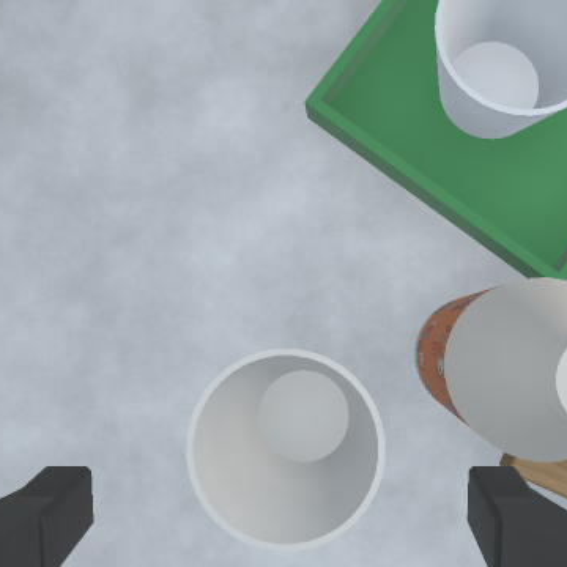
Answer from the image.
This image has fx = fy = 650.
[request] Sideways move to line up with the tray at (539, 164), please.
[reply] 13.8 centimeters right
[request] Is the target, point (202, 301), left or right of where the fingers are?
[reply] left
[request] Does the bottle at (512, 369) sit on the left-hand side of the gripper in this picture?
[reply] no
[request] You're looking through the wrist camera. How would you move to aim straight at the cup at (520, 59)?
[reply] 12.7 centimeters right, 15.1 centimeters up
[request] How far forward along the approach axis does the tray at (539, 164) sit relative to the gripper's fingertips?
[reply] 27.1 centimeters
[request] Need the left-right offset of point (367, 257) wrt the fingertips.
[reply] 3.4 centimeters right
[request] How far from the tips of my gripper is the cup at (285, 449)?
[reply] 25.8 centimeters
